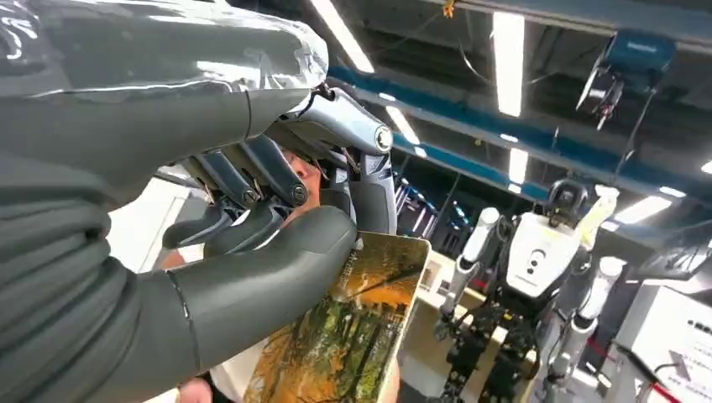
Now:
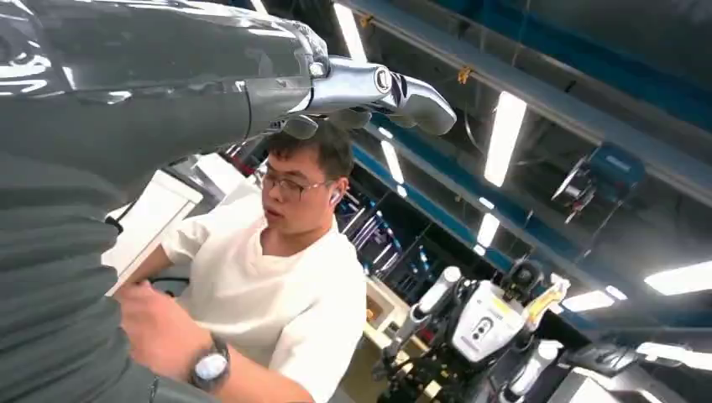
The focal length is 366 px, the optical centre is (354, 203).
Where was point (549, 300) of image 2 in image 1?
[599, 213]
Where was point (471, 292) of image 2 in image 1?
[514, 228]
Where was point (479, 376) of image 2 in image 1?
[545, 310]
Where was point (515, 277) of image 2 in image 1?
[556, 200]
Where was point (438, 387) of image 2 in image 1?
[505, 331]
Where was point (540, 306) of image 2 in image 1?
[591, 222]
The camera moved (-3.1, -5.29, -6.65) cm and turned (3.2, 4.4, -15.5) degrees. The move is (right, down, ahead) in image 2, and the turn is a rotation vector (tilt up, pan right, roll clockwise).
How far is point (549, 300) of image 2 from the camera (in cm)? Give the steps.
Same point in image 1: (599, 213)
Lens distortion: small
With the camera's turn undone = (599, 213) rotated by (-3.2, -4.4, 15.5) degrees = (549, 291)
Shift in y = 291 - 300 = -9 px, too small to triangulate
Depth by eye: about 178.8 cm
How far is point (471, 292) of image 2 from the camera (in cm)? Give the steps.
Same point in image 1: (514, 228)
Lens distortion: small
With the camera's turn undone = (514, 228) rotated by (-3.2, -4.4, 15.5) degrees = (468, 285)
Shift in y = 285 - 292 = -7 px, too small to triangulate
Depth by eye: about 190.0 cm
